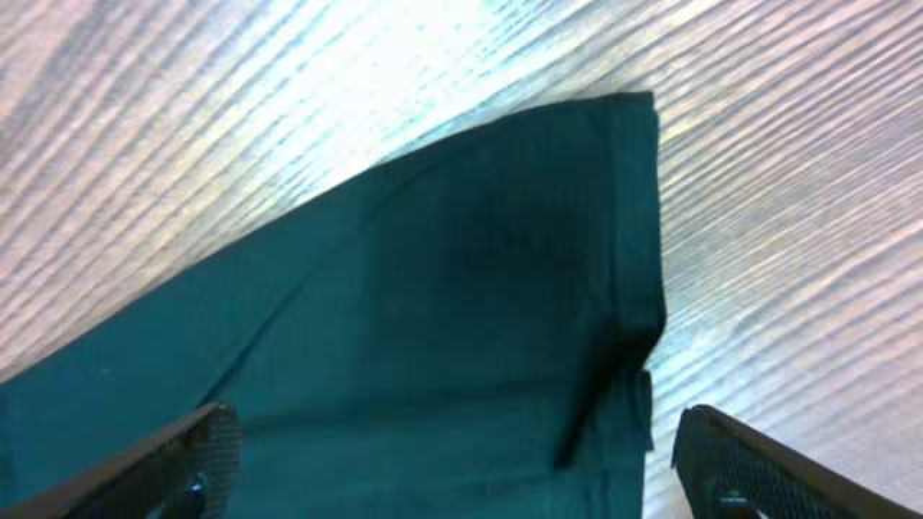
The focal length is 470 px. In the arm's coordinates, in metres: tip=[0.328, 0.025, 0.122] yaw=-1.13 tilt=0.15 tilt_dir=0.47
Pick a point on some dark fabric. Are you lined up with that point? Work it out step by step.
Dark fabric: at (418, 330)
Spot straight below the gripper: (460, 256)
Gap right in the picture ~ -0.020 m
Gap up in the picture ~ -0.038 m
Picture right, in the arm's axes = (cos(yaw), sin(yaw)) = (cos(-1.13), sin(-1.13)) = (0.427, -0.904)
Picture up, in the arm's axes = (-sin(yaw), cos(yaw)) = (0.904, 0.427)
Move = gap right * picture right + gap up * picture up = -0.020 * (0.427, -0.904) + (-0.038) * (0.904, 0.427) = (-0.043, 0.002) m
Goal = tip + move = (0.328, 0.025) + (-0.043, 0.002) = (0.285, 0.027) m
Distance to move = sqrt((-0.043)**2 + 0.002**2) = 0.043 m
Lined up (within 0.02 m)? 0.043 >= 0.02, so no
